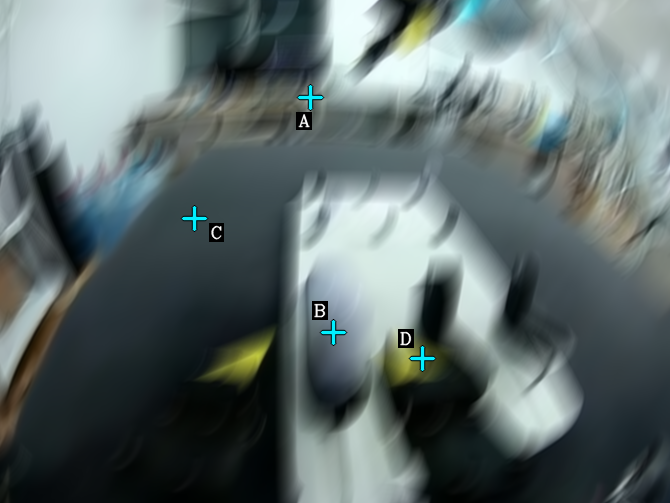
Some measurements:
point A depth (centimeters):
209
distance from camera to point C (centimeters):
27
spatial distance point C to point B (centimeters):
24
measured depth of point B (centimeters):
9
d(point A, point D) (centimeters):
241
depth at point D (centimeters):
9
